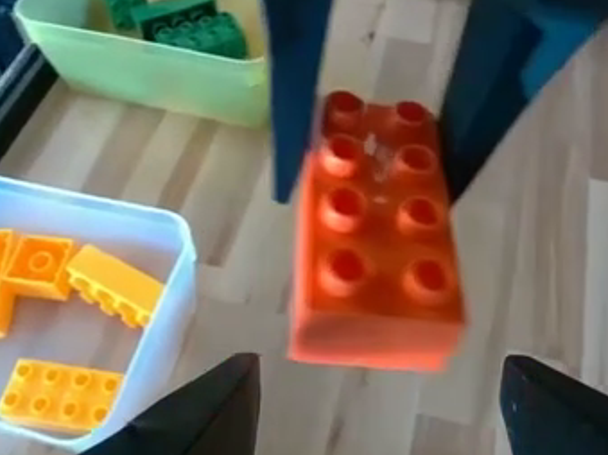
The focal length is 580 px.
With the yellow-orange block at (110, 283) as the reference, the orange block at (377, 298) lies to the right in the picture.
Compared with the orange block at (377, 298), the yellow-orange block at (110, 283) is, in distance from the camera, farther.
